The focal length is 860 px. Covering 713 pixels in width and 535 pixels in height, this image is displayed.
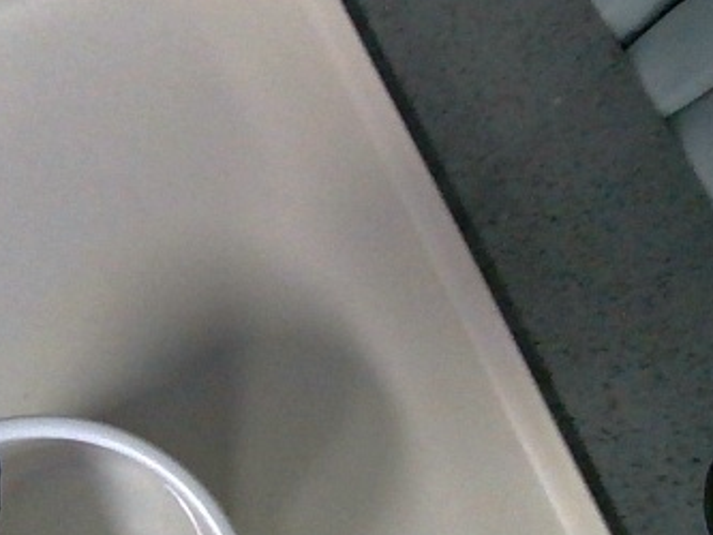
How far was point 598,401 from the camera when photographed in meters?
0.29

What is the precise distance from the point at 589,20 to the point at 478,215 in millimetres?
91

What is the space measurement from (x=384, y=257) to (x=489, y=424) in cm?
6.4

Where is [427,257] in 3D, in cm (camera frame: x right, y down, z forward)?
(2.3, -0.3, 28.9)

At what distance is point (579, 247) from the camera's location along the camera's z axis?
30.1 centimetres

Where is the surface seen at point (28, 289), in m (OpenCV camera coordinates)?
(-0.103, 0.007, 0.260)

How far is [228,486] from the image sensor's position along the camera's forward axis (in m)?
0.26

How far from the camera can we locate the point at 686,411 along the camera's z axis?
295 millimetres

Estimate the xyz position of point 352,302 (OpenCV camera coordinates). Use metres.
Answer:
(-0.002, 0.012, 0.279)

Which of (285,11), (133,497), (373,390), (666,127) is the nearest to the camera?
(133,497)

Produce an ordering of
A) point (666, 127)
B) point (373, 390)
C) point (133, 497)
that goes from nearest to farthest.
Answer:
1. point (133, 497)
2. point (373, 390)
3. point (666, 127)

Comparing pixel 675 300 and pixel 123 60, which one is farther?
pixel 675 300

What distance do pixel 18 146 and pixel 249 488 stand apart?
0.13 meters

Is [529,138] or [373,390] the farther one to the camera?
[529,138]

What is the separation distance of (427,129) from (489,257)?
0.05 m

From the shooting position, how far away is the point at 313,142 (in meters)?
0.29

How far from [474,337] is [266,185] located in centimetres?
8.5

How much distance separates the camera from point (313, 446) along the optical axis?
0.873ft

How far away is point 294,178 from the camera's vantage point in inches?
11.25

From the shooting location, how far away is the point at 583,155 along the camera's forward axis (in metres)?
0.31

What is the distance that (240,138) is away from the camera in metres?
0.28

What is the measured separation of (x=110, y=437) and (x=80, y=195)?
12.0 cm

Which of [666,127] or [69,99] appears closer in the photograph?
[69,99]
